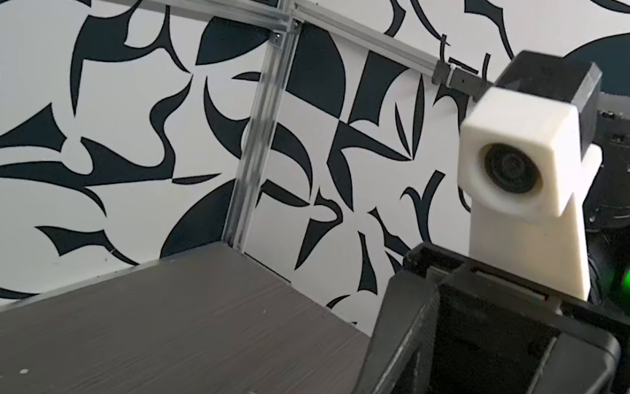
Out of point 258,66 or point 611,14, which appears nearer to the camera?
point 611,14

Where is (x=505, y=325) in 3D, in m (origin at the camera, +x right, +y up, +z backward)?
(0.069, -0.044, -0.167)

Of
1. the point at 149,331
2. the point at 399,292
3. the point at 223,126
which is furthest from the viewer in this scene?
the point at 223,126

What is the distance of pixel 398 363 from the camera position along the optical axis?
0.158 meters

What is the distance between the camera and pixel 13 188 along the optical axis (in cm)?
74.6

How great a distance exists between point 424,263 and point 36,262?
2.396 ft

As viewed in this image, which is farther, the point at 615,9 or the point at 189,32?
the point at 189,32

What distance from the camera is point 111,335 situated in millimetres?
753

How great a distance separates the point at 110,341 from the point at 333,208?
39.9cm

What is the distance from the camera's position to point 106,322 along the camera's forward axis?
2.545 ft

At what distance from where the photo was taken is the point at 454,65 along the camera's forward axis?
0.776 meters

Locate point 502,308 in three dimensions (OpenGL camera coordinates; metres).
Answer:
(0.068, -0.038, -0.166)

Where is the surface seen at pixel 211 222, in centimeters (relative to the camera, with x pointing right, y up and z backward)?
(-18.2, -4.5, -104.4)

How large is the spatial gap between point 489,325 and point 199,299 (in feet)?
2.423

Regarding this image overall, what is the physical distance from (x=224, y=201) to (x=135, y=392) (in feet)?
1.439

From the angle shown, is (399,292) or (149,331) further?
(149,331)

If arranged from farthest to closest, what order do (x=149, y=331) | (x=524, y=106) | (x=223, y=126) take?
(x=223, y=126) → (x=149, y=331) → (x=524, y=106)

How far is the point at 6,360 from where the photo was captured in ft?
2.247

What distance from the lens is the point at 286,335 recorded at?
0.824 metres

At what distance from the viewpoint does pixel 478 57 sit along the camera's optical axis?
75.5cm

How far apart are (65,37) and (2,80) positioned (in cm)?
8.2

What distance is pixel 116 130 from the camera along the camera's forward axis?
0.818 m

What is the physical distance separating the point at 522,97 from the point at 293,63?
0.867 meters
